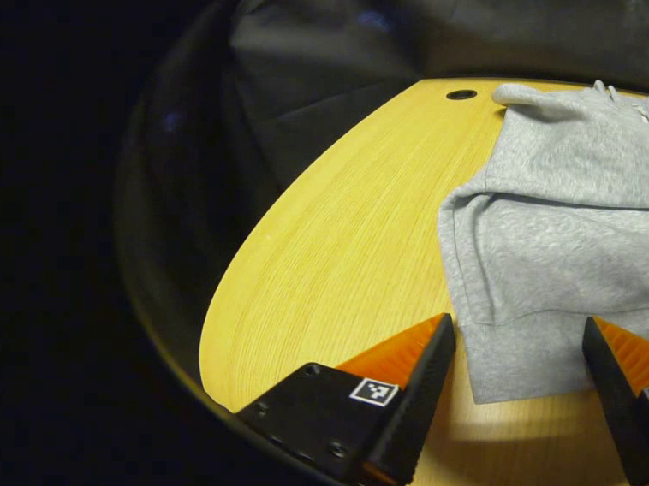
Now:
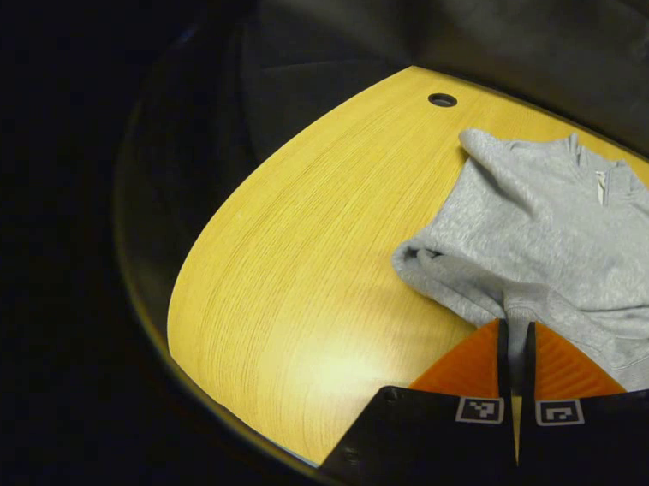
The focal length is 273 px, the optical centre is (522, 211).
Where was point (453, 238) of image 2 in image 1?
[513, 165]
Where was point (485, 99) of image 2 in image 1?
[505, 79]
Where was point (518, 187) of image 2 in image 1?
[566, 107]
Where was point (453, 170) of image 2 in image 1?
[496, 126]
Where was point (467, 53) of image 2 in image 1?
[471, 42]
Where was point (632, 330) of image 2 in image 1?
out of view
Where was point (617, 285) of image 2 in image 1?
out of view
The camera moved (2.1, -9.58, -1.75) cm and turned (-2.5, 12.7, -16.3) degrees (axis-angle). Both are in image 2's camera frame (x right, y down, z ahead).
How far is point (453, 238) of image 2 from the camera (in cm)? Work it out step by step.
Match in image 1: (513, 165)
Lens distortion: too large to triangulate
Depth by eye ~ 25.2 cm
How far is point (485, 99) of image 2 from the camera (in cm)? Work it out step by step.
Match in image 1: (505, 79)
Lens distortion: too large to triangulate
Depth by eye ~ 51.1 cm
